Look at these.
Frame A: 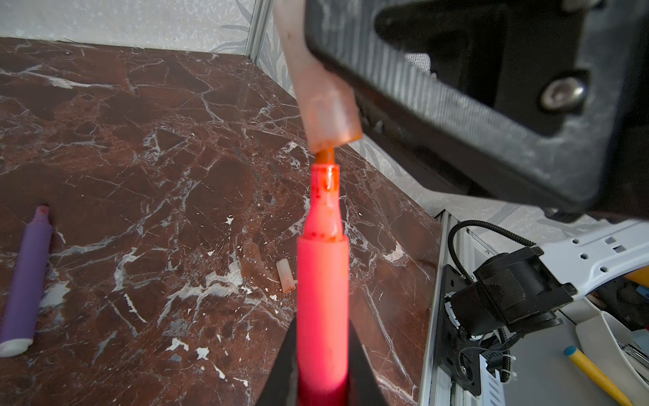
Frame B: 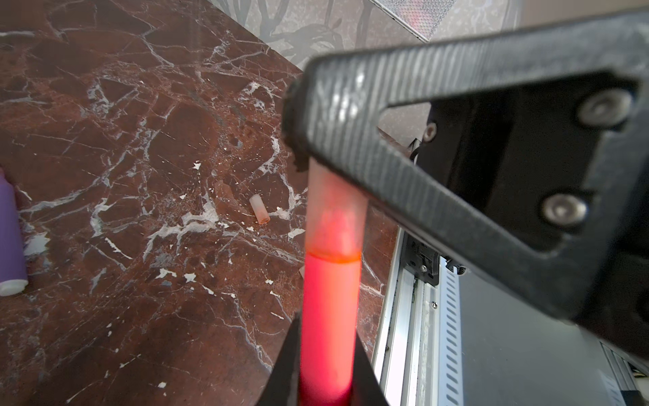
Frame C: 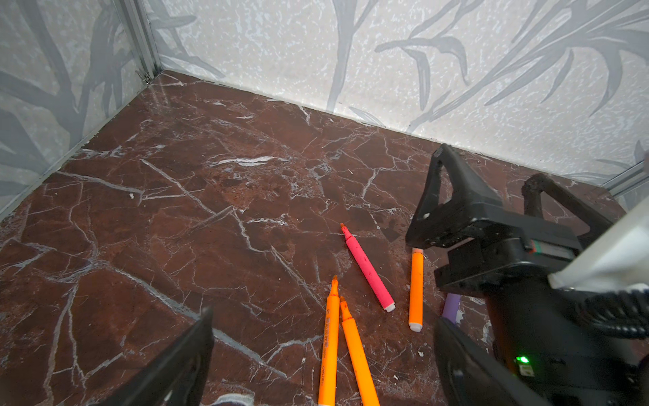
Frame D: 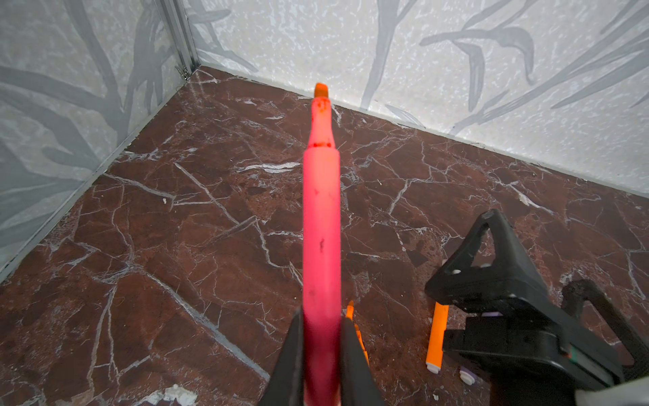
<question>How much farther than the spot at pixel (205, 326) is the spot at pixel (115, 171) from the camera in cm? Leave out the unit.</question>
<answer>7.2</answer>
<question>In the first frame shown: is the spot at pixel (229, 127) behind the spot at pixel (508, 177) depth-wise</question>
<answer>Yep</answer>
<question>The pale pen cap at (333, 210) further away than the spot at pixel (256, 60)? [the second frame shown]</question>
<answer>Nope</answer>
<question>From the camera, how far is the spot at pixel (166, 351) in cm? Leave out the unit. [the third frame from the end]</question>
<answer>19.7</answer>
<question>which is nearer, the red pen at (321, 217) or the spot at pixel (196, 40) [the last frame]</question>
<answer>red pen at (321, 217)</answer>
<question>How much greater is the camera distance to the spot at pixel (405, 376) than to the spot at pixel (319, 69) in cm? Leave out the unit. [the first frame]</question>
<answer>22.6</answer>
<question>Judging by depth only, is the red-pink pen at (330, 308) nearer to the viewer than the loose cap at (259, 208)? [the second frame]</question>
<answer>Yep</answer>
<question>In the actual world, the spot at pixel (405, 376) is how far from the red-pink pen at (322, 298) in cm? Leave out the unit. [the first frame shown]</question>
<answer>30.0</answer>
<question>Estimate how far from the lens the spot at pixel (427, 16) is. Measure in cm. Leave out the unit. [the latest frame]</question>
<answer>36.4</answer>
